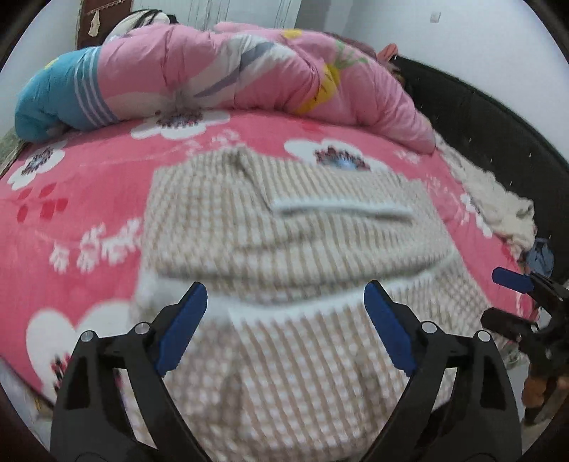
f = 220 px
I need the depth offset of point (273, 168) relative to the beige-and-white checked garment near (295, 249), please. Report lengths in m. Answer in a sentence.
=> Measured from the camera, point (273, 168) sits behind the beige-and-white checked garment near (295, 249) by 0.071 m.
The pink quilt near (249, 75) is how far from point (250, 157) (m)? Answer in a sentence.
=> The distance separating point (250, 157) and the pink quilt near (249, 75) is roughly 0.339 m.
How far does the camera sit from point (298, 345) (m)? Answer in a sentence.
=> The photo places point (298, 345) at a depth of 0.157 m.
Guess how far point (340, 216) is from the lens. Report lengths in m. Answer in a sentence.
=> Point (340, 216) has a depth from the camera of 0.235 m.
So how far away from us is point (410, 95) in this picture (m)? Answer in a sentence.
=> In this image, the depth of point (410, 95) is roughly 0.984 m.
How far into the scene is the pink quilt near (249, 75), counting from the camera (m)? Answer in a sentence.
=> The depth at the pink quilt near (249, 75) is 0.454 m.
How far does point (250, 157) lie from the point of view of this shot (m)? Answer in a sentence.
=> Point (250, 157) sits 0.285 m from the camera.
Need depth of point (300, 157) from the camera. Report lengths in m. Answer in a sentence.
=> From where the picture was taken, point (300, 157) is about 0.404 m away.
